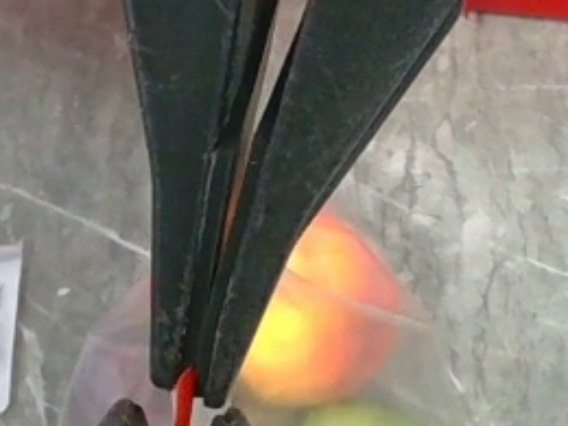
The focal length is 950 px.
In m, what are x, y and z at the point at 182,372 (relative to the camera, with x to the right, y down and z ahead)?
(-0.015, 0.023, 0.136)

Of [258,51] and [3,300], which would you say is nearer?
[258,51]

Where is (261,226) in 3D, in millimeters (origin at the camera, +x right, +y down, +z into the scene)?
(-3, 2, 120)

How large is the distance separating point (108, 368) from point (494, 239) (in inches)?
6.78

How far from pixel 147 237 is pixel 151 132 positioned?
31.6cm

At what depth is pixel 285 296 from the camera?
304 mm

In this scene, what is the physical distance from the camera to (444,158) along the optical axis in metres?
0.424

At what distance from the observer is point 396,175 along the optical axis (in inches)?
16.67

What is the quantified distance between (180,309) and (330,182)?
0.091 feet

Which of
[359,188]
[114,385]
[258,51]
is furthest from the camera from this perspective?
[359,188]

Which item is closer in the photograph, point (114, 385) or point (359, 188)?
point (114, 385)

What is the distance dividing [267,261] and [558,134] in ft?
1.067

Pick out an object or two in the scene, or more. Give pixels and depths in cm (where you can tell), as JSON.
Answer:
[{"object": "red-orange zipper", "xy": [182, 418]}, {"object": "peach ball", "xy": [315, 313], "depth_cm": 30.4}]

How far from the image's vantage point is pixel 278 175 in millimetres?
116

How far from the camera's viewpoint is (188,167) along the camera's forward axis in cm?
11.7

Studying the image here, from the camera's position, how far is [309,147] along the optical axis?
114 millimetres

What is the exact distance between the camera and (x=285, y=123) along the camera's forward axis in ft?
0.367

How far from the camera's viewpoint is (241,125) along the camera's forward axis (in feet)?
0.378
